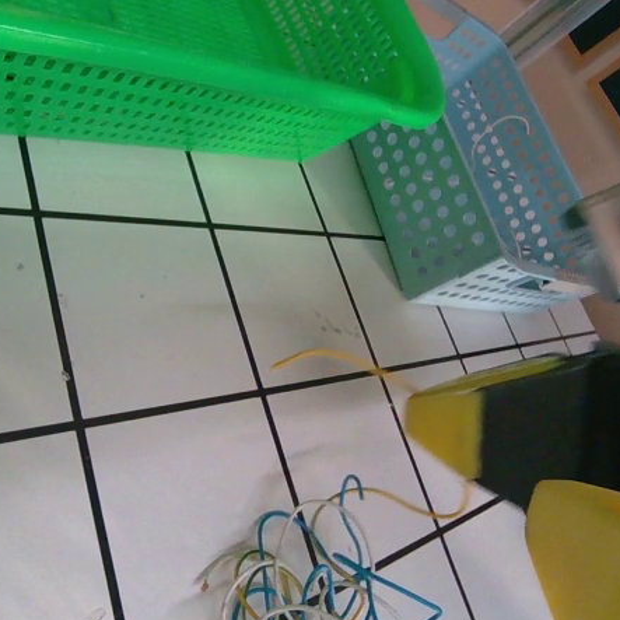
Turn this picture through a full turn: is the light blue basket at 473,191 then on the left or right of it?
(A) right
(B) left
(A)
Which of the image's two halves, left or right, should you print if you want the part of the light blue basket at 473,191 in the print?
(A) right
(B) left
(A)
